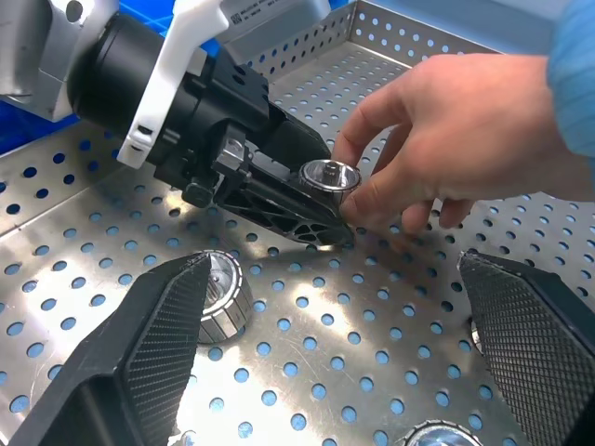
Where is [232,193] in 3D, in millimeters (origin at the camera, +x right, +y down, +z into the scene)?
(-26, -13, 162)

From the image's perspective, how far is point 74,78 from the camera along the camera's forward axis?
13.2 cm

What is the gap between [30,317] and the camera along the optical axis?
16.2cm

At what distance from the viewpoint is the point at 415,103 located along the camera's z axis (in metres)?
0.154

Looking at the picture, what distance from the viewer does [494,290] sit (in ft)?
0.275

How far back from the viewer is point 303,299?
0.605 feet

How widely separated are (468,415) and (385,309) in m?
0.056

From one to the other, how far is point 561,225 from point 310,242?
17.6cm

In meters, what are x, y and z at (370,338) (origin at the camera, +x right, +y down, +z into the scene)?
(0.037, 0.055, 0.174)

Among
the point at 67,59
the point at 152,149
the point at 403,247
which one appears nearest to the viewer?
the point at 67,59

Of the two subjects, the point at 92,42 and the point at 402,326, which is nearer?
the point at 92,42

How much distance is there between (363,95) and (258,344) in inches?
9.22

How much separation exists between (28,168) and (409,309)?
205 mm

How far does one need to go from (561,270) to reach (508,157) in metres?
0.137

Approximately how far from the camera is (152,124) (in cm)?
13.7

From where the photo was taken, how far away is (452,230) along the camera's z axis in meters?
0.225

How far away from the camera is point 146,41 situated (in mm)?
140

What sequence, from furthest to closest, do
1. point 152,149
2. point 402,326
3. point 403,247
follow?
point 403,247
point 402,326
point 152,149

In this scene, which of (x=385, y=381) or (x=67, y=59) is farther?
(x=385, y=381)

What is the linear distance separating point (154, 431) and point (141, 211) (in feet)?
0.522

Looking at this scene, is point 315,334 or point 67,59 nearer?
point 67,59

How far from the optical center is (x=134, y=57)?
13.7 cm

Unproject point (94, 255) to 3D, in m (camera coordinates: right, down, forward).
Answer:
(-0.101, 0.016, 0.185)
